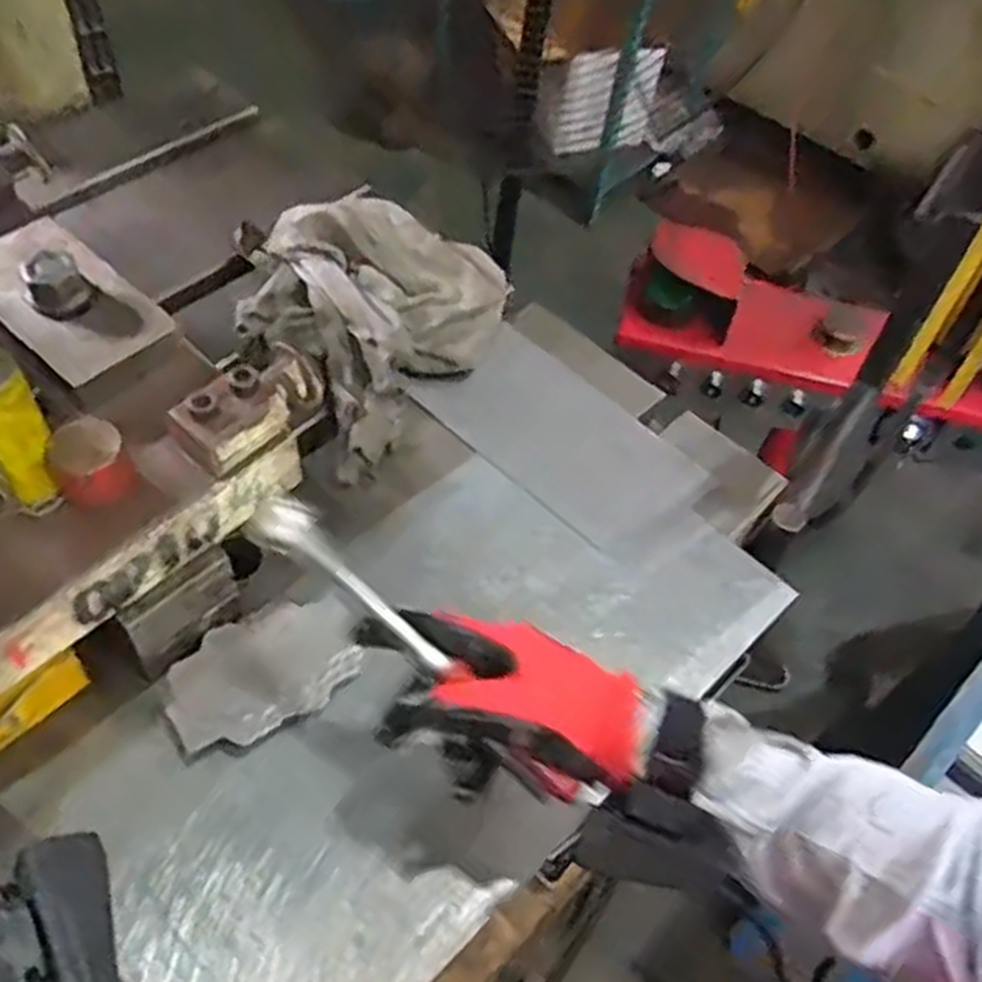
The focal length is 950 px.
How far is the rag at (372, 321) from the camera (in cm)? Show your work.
Opposite edges: (509, 291), (337, 465)
Real size ≈ 20.7 cm
Size in pixels = √((509 − 337)² + (465 − 291)²) = 245 px
Depth = focal length × real size ÷ size in pixels = 950 × 20.7 ÷ 245 = 80.3 cm
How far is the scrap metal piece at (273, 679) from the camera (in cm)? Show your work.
Opposite edges: (162, 708), (352, 622)
Real size ≈ 13.7 cm
Size in pixels = √((352 − 162)² + (708 − 622)²) = 209 px
Depth = focal length × real size ÷ size in pixels = 950 × 13.7 ÷ 209 = 62.3 cm
